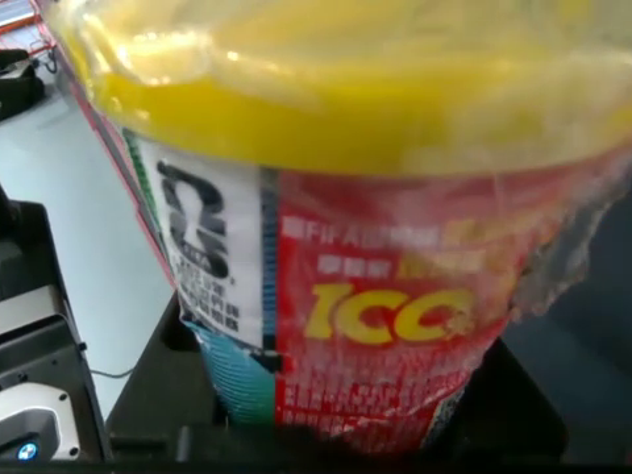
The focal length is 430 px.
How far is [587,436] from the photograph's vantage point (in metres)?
0.25

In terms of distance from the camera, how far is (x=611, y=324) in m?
0.28

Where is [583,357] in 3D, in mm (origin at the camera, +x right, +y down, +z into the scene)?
(160, 72, 274)

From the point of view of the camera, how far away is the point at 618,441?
9.54 inches

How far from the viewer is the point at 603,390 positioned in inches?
10.25

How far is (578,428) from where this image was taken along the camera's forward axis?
24.9 cm

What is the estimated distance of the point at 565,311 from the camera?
0.29 meters

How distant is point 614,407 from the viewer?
0.833 ft

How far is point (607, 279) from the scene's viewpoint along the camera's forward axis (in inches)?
11.94

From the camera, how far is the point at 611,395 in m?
0.26

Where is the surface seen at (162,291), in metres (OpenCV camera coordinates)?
(-0.526, 0.188, 1.440)
